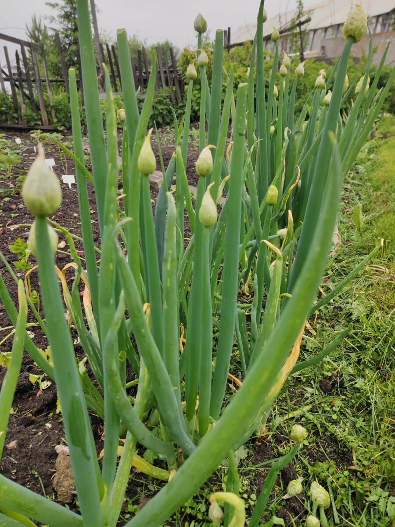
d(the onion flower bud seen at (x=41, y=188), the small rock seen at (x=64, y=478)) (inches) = 16.5
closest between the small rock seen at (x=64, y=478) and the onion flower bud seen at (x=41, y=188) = onion flower bud
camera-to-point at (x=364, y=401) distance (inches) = 28.3
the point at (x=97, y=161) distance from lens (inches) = 17.8
